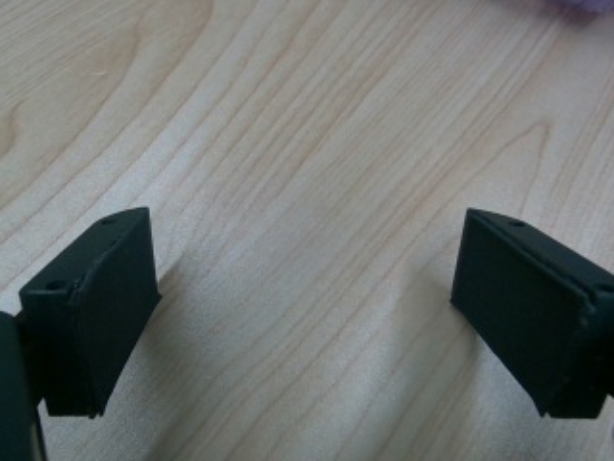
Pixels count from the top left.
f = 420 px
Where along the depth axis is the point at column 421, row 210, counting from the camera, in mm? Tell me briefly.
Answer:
The camera is separated from the point at column 421, row 210 by 118mm.
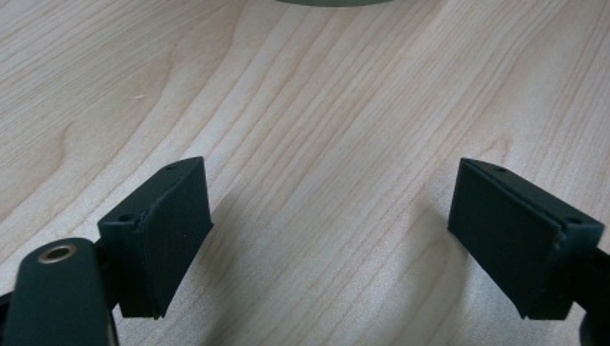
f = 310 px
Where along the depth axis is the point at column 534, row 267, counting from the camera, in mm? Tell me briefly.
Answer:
The camera is separated from the point at column 534, row 267 by 64mm.
